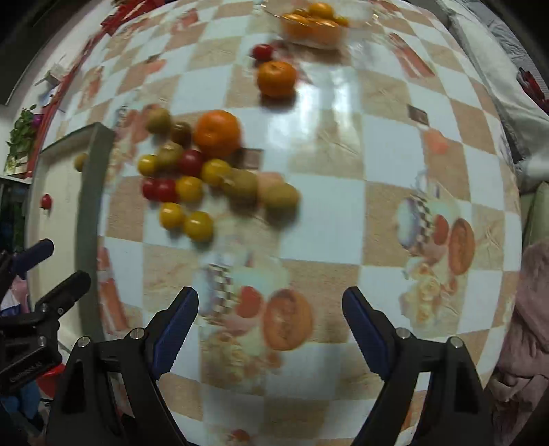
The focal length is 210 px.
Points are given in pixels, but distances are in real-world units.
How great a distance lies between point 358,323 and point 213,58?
0.281 metres

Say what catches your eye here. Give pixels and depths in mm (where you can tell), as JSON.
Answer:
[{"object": "lone red tomato", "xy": [262, 51]}, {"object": "orange", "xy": [217, 132], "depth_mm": 137}]

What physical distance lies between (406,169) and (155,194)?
21.4 centimetres

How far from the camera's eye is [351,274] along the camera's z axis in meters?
0.150

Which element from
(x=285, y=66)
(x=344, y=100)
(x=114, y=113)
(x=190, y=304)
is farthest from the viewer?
(x=114, y=113)

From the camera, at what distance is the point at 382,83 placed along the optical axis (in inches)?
5.97

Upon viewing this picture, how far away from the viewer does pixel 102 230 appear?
0.181 meters

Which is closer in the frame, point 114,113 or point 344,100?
point 344,100

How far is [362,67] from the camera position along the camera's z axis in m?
0.155

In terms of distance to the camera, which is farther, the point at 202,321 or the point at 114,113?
the point at 114,113

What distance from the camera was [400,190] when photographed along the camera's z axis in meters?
0.147

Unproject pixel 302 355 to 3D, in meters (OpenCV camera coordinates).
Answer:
(0.027, 0.100, 0.151)

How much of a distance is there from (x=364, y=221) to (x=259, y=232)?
8.1 centimetres

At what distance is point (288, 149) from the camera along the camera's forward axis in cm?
16.1

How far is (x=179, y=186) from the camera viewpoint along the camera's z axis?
151 millimetres

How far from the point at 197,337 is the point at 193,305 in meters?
0.083

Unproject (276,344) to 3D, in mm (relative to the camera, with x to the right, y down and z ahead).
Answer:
(6, 89, 155)

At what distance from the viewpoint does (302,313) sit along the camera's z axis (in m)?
0.153
